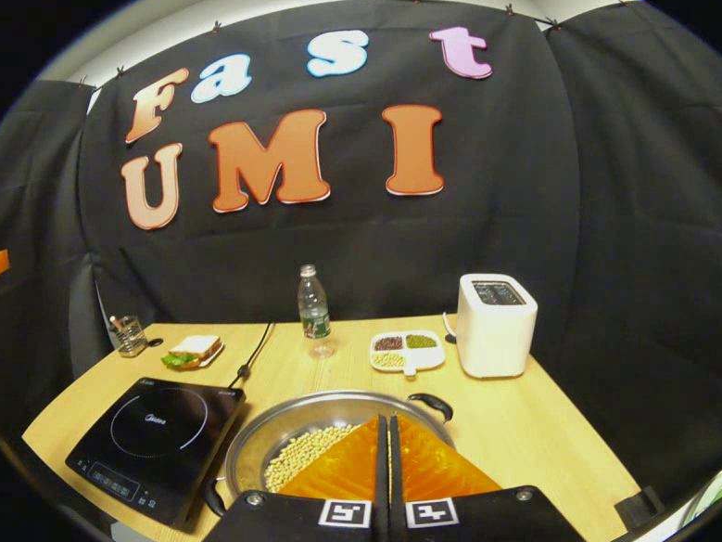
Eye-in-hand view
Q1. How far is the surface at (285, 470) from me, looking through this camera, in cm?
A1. 30.3 centimeters.

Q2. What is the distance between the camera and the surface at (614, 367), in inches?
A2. 22.4 inches.

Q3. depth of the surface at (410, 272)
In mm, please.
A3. 849 millimeters.

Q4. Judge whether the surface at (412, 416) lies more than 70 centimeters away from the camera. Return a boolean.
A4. False

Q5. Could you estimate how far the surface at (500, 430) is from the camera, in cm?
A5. 34.1 centimeters.

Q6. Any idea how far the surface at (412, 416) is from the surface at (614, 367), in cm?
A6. 69.1 centimeters.

